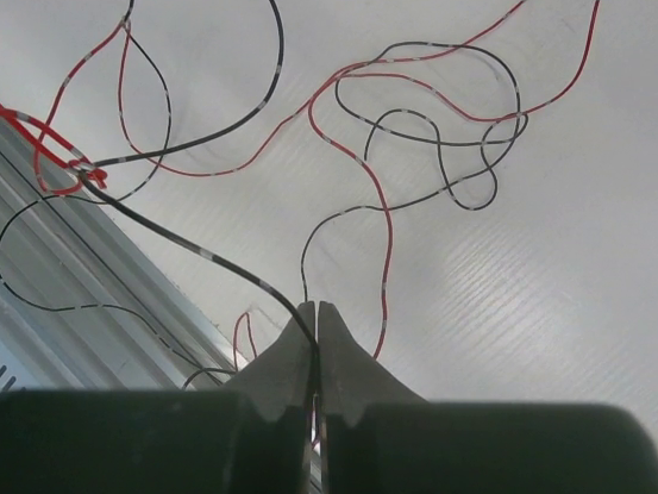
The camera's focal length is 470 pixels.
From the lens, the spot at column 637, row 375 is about 26.6cm away.
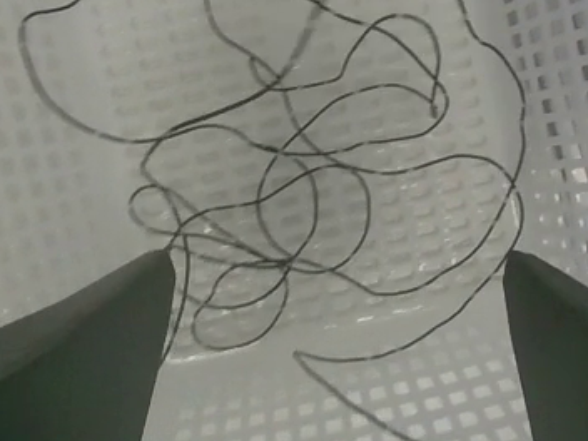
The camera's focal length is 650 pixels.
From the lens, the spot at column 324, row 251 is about 31.6cm away.
